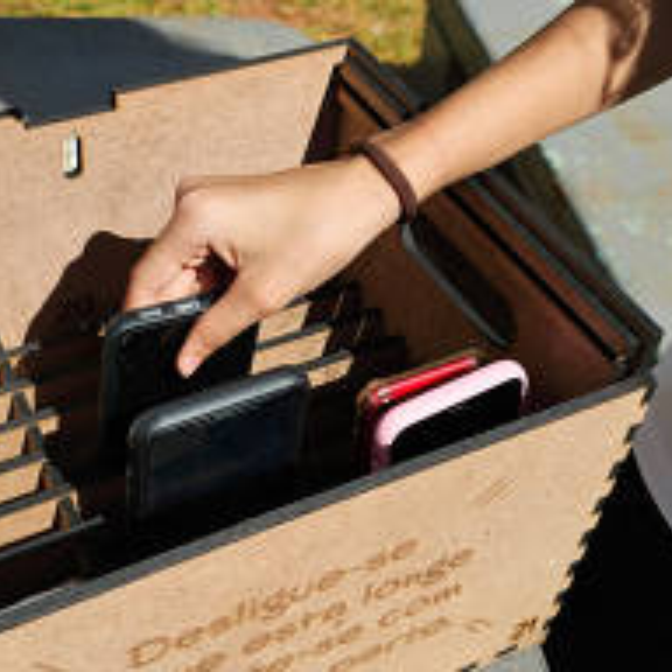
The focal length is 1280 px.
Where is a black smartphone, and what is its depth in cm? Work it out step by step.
Position in the image: (215, 453)
Edge pixels: (127, 516), (306, 393)
Apparent span = √((306 - 127)² + (516 - 393)²) = 217 px
Real span ≈ 9.8 cm
Depth = focal length × real span / apparent span = 1280 × 9.8 / 217 = 57.8 cm
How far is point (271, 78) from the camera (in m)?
0.783
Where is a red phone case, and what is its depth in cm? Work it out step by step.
Position in the image: (407, 386)
Edge pixels: (358, 418), (477, 351)
Apparent span = √((477 - 358)² + (418 - 351)²) = 137 px
Real span ≈ 6.5 cm
Depth = focal length × real span / apparent span = 1280 × 6.5 / 137 = 60.7 cm
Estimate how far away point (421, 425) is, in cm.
61.1
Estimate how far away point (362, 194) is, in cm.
65.1
